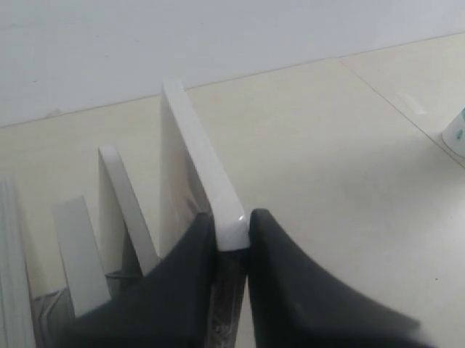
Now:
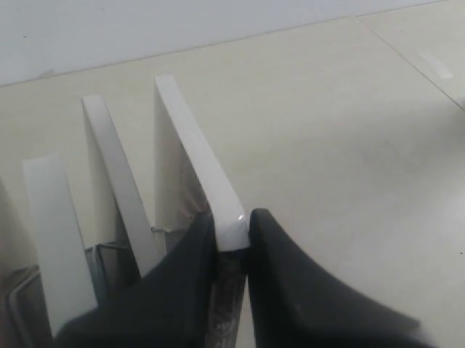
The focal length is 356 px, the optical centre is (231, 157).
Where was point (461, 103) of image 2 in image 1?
[435, 138]
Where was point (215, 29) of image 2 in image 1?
[209, 71]
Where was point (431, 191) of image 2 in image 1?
[409, 220]
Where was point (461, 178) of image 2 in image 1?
[435, 208]
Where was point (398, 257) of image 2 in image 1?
[379, 282]
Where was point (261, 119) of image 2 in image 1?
[252, 154]
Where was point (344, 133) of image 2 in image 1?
[328, 166]
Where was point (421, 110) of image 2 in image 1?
[397, 144]
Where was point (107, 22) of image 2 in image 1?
[111, 67]
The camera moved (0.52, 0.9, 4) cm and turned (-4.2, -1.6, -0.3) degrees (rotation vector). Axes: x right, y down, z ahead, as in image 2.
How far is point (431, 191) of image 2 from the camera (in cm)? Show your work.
Same point in image 1: (409, 220)
Lens distortion: small
Without the rotation = (409, 220) rotated by (4.2, 1.6, 0.3) degrees = (419, 195)
Shift in x = 419 - 431 = -12 px
Pixels from centre = 419 - 231 = 188 px
Depth = (focal length * move right - pixels from centre * move ahead) / shift = (356 * 0.52 - 188 * 4) / (-12) = (185.12 - 752) / (-12) = -566.88 / (-12) = 47.2 cm
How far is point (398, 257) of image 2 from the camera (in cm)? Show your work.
Same point in image 1: (379, 282)
Lens distortion: small
Without the rotation = (379, 282) rotated by (4.2, 1.6, 0.3) degrees = (387, 255)
Shift in x = 387 - 398 = -11 px
Pixels from centre = 387 - 231 = 156 px
Depth = (focal length * move right - pixels from centre * move ahead) / shift = (356 * 0.52 - 156 * 4) / (-11) = (185.12 - 624) / (-11) = -438.88 / (-11) = 39.9 cm
